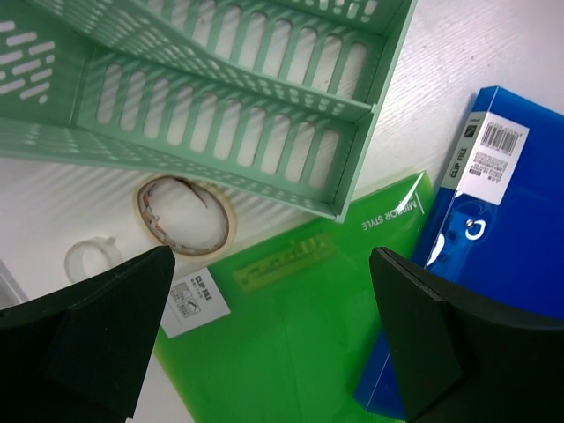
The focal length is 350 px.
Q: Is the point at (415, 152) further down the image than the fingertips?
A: No
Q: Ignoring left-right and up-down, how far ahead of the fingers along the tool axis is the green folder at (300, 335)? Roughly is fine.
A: 44 millimetres
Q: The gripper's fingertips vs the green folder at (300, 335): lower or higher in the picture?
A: Higher
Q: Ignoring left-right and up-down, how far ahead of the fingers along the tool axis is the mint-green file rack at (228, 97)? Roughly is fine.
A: 204 millimetres
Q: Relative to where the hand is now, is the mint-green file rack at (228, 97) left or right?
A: Left
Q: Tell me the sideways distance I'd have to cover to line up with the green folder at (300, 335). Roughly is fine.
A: 22 millimetres to the right
